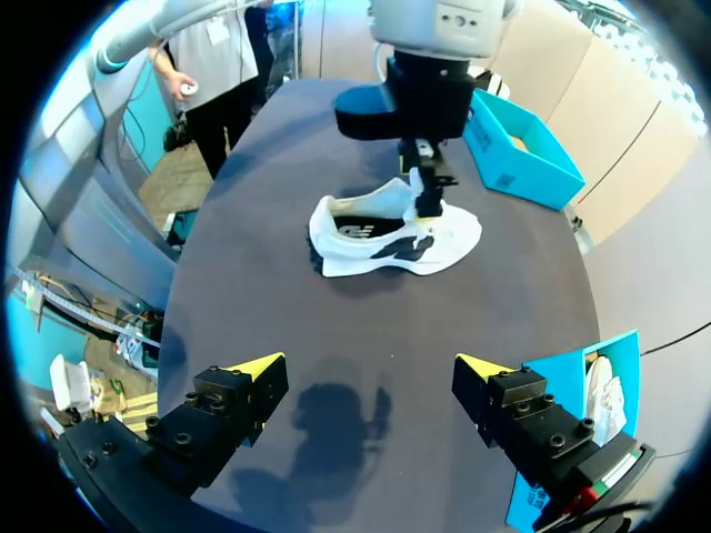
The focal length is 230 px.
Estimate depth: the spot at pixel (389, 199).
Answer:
32.5 centimeters
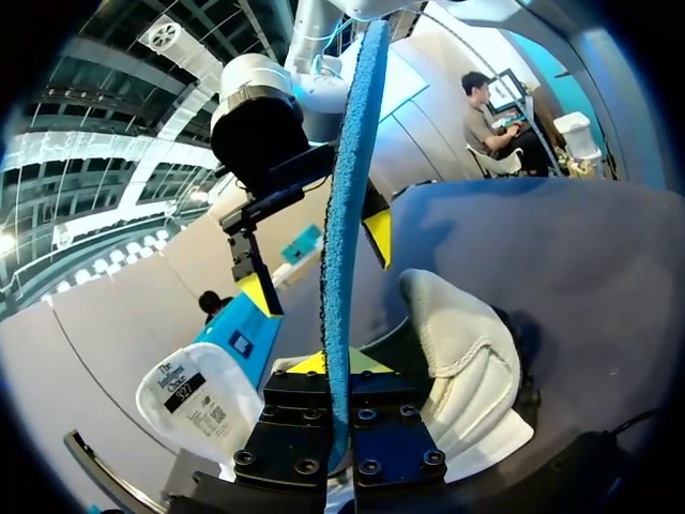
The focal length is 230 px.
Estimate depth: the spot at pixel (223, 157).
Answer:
13.8 centimeters
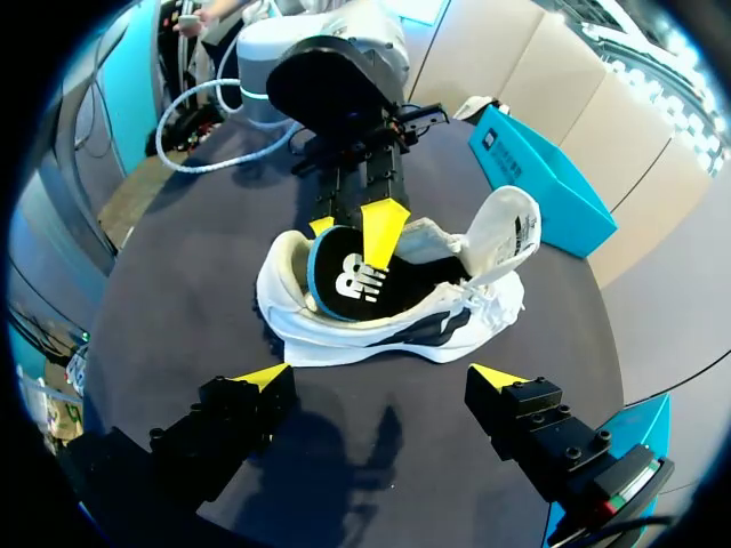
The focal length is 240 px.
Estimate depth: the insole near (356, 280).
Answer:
14.4 centimeters
